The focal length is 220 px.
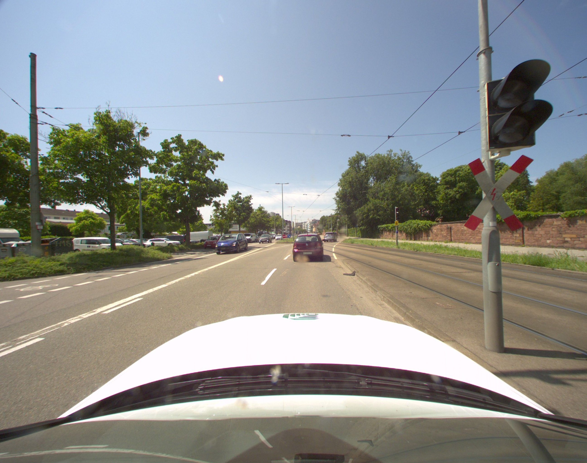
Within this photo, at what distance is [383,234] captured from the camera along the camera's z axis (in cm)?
3913

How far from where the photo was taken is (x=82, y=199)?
12.3m

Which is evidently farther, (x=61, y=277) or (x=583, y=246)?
(x=583, y=246)

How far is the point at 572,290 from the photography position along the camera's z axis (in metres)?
4.84

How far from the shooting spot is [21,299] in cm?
567

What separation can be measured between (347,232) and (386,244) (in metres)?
47.7

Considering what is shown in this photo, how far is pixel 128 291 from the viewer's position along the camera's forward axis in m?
6.06

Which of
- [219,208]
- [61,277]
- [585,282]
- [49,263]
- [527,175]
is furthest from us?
[527,175]

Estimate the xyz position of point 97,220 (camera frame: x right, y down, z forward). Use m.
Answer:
(-35.81, -1.79, 39.20)

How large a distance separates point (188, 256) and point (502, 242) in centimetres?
2402

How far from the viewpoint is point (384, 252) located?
615 inches

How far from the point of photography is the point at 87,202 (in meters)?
13.1

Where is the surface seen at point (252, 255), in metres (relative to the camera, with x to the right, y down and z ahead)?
(-3.18, 1.77, 15.37)

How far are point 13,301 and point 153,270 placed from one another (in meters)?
4.39

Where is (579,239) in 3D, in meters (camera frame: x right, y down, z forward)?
(14.73, 0.47, 11.47)

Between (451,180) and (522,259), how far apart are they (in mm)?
70085

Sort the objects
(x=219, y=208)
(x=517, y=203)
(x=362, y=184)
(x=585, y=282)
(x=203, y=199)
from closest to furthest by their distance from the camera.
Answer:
(x=585, y=282), (x=203, y=199), (x=219, y=208), (x=362, y=184), (x=517, y=203)

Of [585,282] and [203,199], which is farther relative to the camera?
[203,199]

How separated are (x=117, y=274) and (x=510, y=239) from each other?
23.2 metres

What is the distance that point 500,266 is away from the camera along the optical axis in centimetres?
835

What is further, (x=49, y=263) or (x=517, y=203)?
(x=517, y=203)

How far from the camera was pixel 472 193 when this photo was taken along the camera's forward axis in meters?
65.5

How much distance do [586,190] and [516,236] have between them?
198 ft
